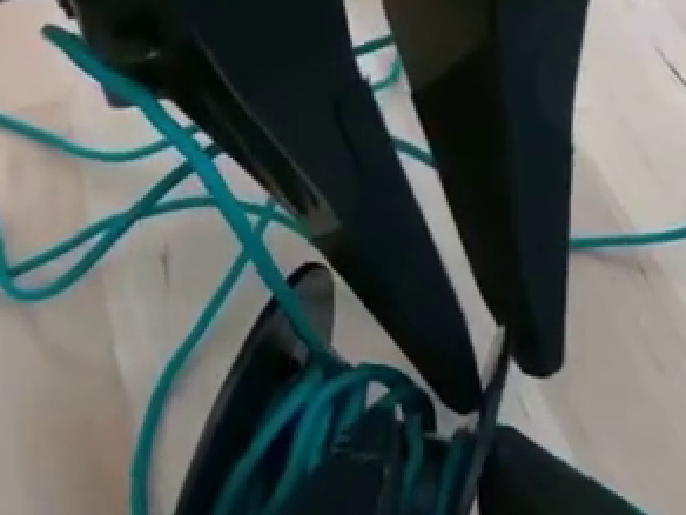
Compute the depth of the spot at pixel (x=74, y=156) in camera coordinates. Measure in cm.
20.4 centimetres
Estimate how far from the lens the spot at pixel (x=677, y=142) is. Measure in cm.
21.1 centimetres
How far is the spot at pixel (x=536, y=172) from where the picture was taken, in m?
0.121 metres
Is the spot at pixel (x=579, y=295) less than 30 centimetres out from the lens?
Yes
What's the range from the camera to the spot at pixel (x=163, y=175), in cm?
20.1 centimetres
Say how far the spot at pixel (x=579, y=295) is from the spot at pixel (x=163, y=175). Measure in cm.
11.0 centimetres
